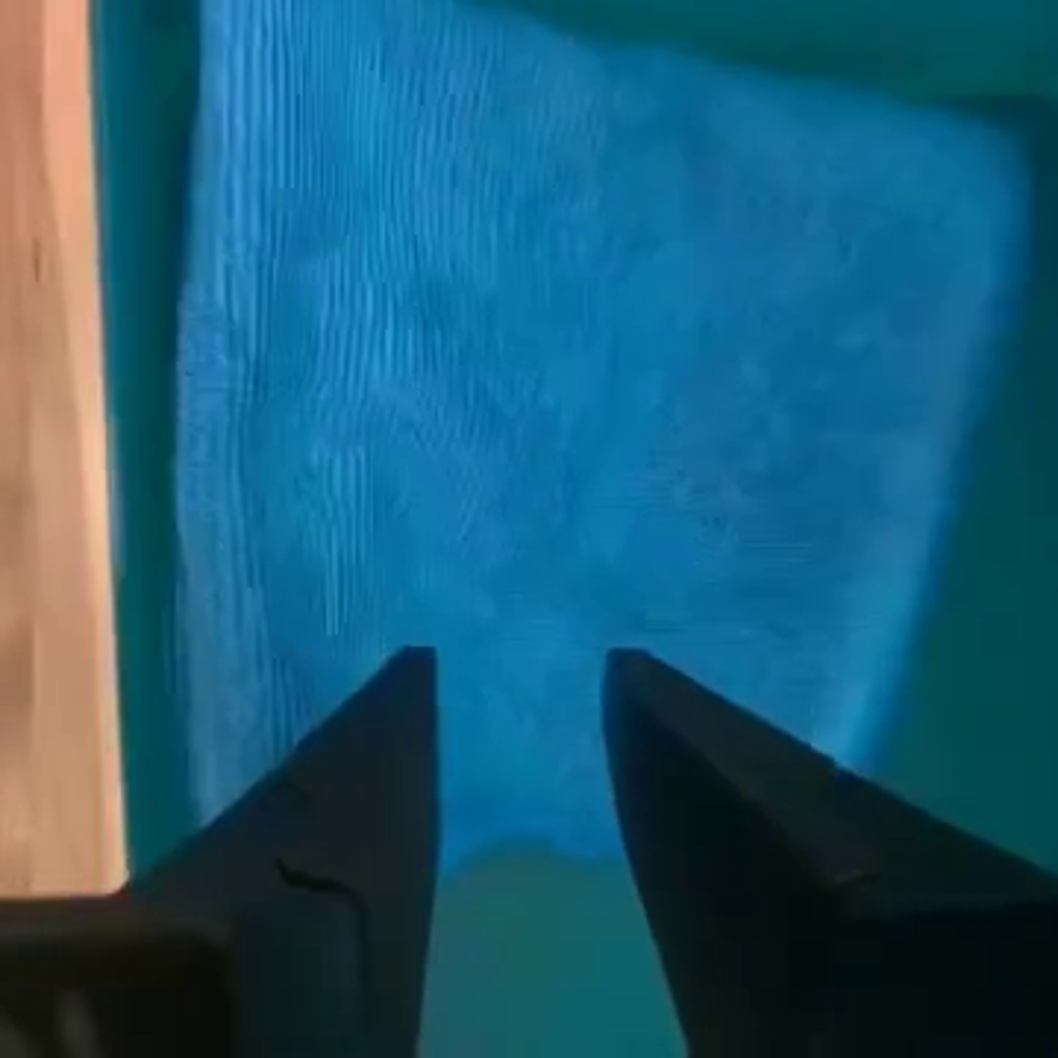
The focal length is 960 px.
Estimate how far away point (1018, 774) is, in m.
0.19
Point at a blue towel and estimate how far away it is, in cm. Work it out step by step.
Position in the image: (606, 280)
Edges: (179, 412), (956, 467)
Size in pixels = sqrt((956 - 179)^2 + (467 - 412)^2) = 779 px
True size ≈ 14.7 cm
Distance = focal length * true size / size in pixels = 960 * 14.7 / 779 = 18.1 cm
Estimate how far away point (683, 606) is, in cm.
18.0
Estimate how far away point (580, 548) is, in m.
0.18
